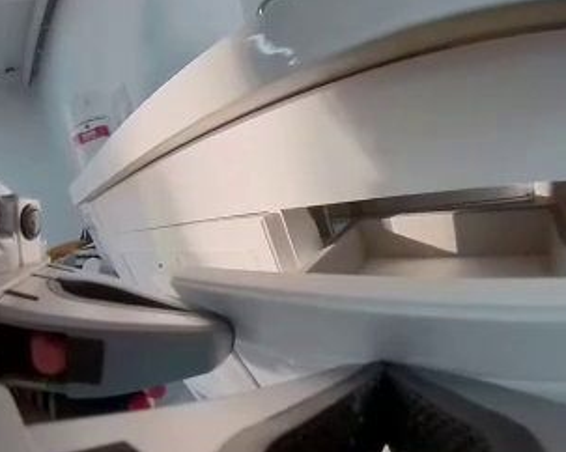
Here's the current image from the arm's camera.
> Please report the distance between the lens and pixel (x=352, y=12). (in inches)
5.0 in.
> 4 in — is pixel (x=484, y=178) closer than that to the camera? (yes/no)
No.
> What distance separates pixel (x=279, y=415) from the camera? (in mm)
72 mm.
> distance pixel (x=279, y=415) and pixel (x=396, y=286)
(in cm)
5.8 cm.
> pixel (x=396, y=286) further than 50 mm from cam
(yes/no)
Yes.
